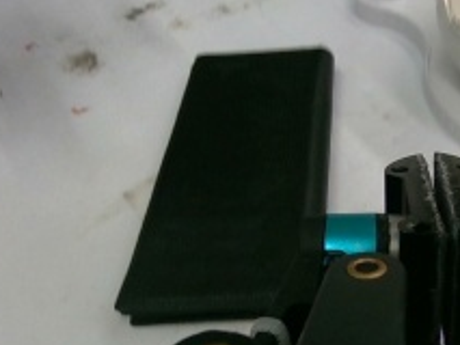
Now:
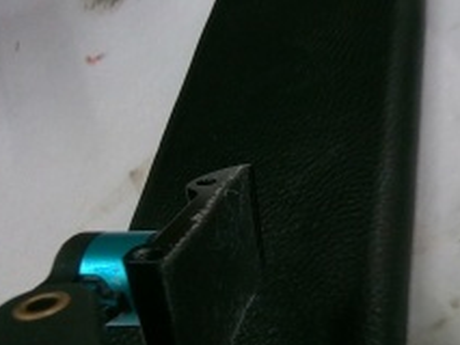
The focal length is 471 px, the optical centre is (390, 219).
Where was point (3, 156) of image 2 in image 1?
[5, 179]
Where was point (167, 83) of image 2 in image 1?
[146, 133]
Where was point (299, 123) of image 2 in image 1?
[255, 166]
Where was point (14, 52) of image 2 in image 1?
out of view
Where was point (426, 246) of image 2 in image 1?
hidden
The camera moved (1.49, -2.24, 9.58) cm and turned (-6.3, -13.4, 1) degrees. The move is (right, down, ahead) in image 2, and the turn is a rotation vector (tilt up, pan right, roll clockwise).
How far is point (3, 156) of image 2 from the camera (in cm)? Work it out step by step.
In image 1: (5, 179)
Lens distortion: too large to triangulate
Estimated depth ≈ 21.4 cm
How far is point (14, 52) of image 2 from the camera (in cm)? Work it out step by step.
In image 1: out of view, so can't triangulate
Estimated depth ≈ 25.7 cm
